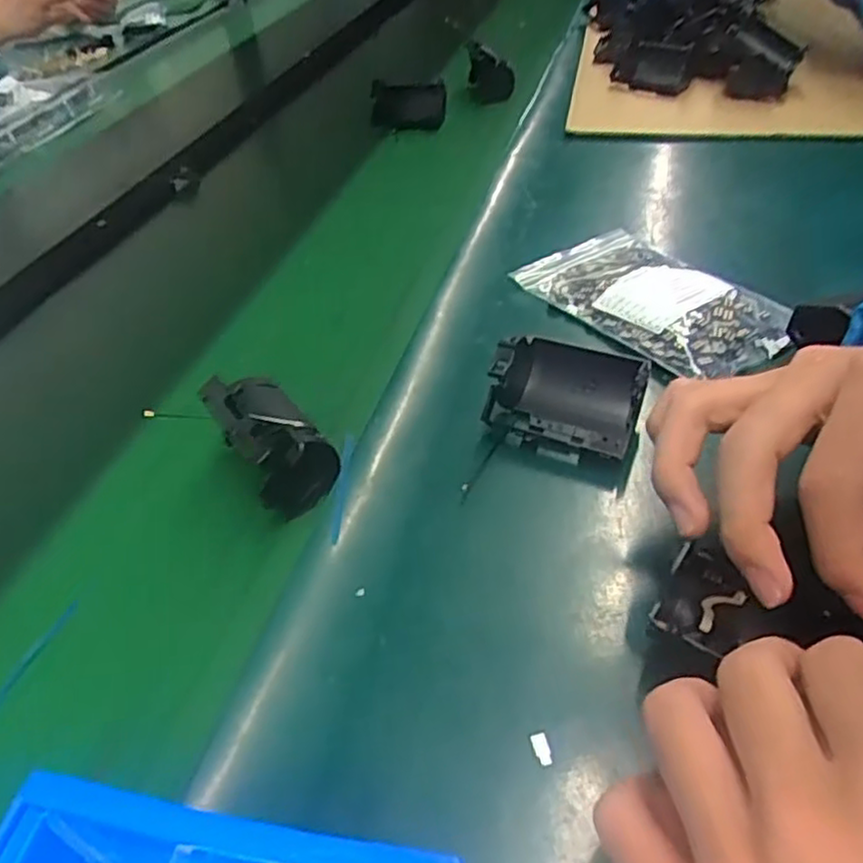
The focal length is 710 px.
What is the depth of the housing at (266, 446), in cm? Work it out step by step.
Opposite edges: (217, 376), (303, 514)
True size ≈ 8.0 cm
Size in pixels = √((303 − 217)² + (514 − 376)²) = 163 px
Depth = focal length × true size / size in pixels = 710 × 8.0 / 163 = 34.8 cm
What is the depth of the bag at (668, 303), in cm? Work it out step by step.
Opposite edges: (551, 253), (780, 361)
True size ≈ 15.3 cm
Size in pixels = √((780 − 551)² + (361 − 253)²) = 253 px
Depth = focal length × true size / size in pixels = 710 × 15.3 / 253 = 42.9 cm
